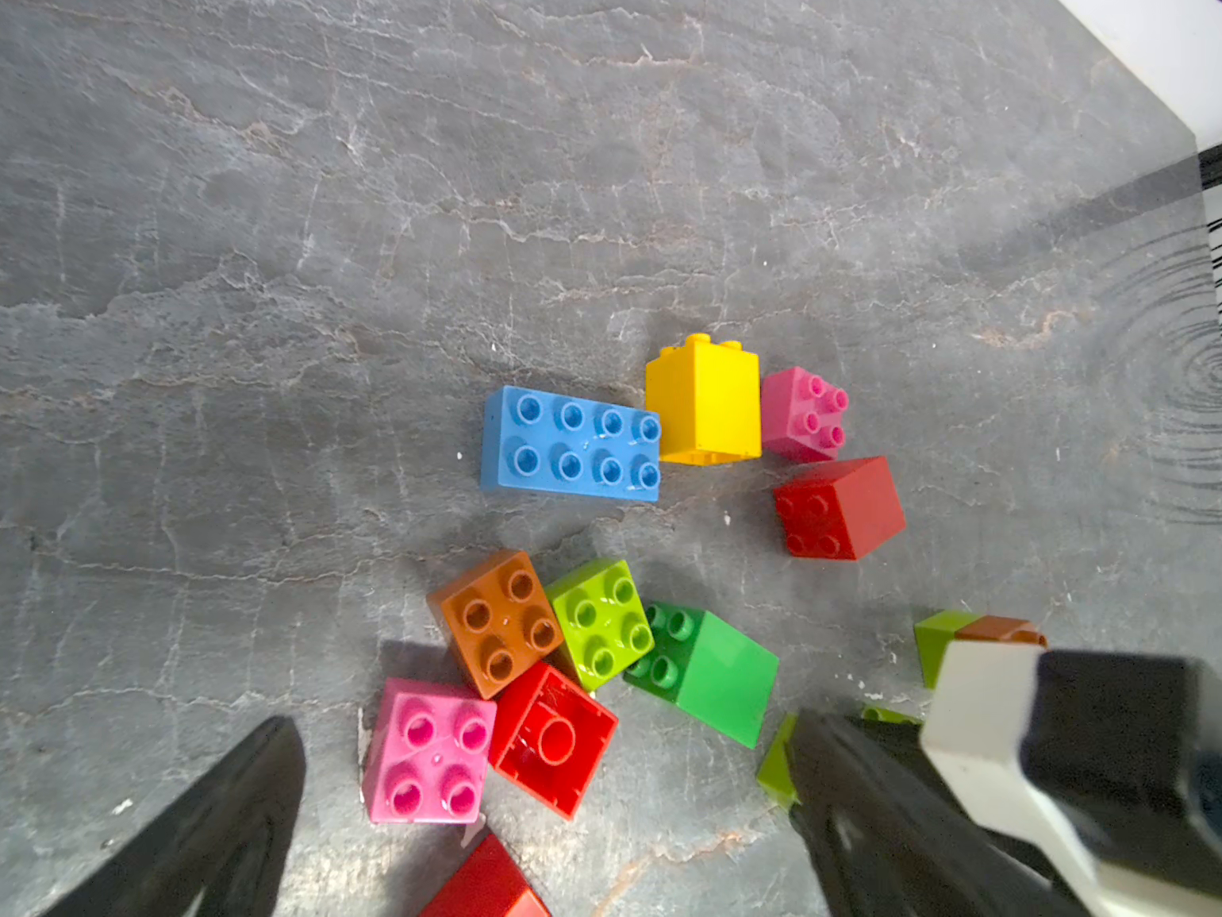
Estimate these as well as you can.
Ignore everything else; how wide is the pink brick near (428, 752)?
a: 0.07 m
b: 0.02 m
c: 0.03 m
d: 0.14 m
c
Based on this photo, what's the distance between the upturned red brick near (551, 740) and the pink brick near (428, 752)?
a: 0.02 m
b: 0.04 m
b
